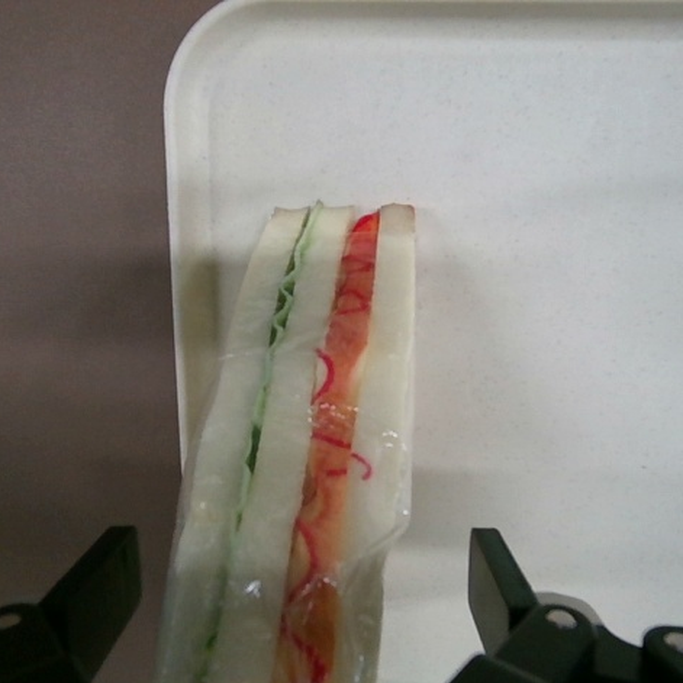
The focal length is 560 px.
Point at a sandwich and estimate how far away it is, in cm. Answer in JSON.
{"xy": [319, 463], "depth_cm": 12.4}
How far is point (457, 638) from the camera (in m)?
0.223
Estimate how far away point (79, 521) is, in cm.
22.9
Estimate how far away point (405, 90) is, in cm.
17.3
